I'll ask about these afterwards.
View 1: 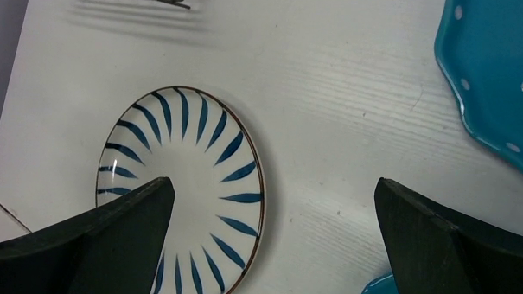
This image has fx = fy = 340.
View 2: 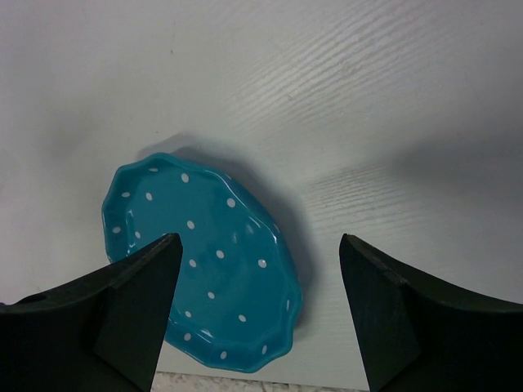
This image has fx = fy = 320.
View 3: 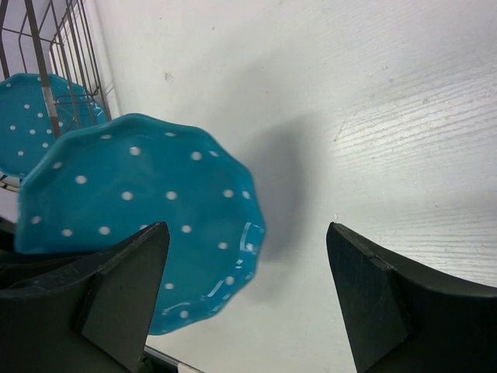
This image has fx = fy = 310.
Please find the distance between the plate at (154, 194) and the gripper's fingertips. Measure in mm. 128 mm
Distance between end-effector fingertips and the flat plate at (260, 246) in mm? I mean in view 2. 82 mm
